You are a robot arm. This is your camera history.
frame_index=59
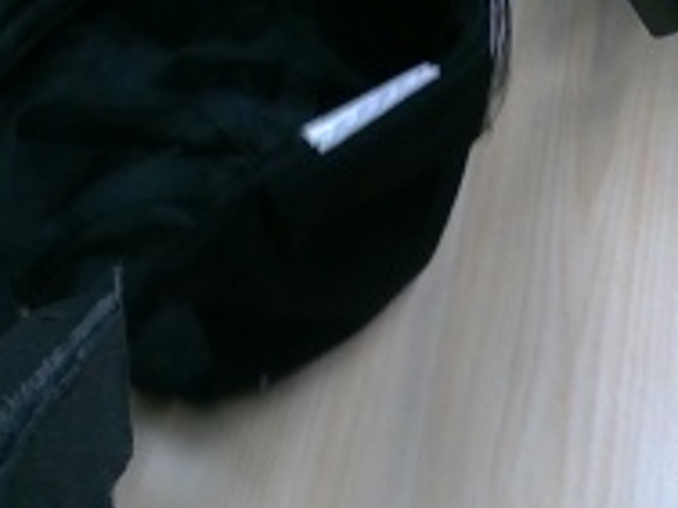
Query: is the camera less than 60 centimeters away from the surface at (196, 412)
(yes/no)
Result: Yes
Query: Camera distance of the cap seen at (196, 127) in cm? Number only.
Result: 26.2
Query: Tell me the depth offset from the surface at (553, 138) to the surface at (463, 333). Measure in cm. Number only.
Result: -4.1
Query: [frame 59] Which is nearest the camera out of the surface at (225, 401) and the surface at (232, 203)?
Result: surface at (232, 203)
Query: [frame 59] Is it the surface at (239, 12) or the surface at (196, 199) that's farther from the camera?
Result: surface at (239, 12)
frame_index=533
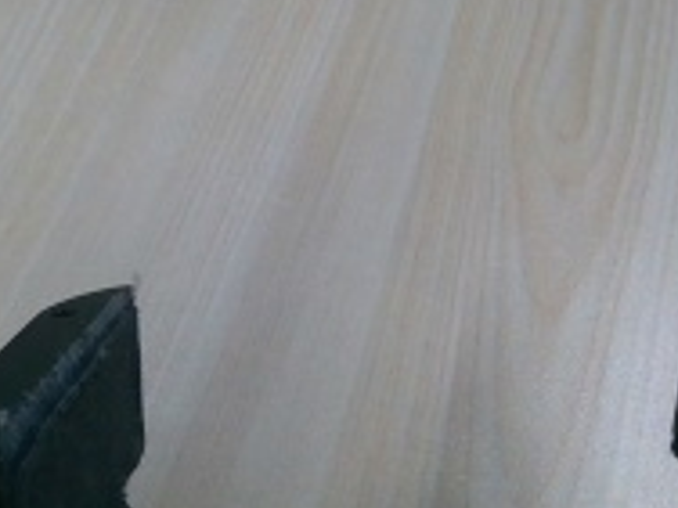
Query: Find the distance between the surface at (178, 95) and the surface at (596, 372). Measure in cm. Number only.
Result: 12.6
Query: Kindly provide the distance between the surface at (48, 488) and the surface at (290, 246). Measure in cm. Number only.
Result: 11.4
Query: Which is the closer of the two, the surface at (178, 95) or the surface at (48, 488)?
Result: surface at (48, 488)
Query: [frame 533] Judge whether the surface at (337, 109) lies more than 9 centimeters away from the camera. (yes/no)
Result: Yes
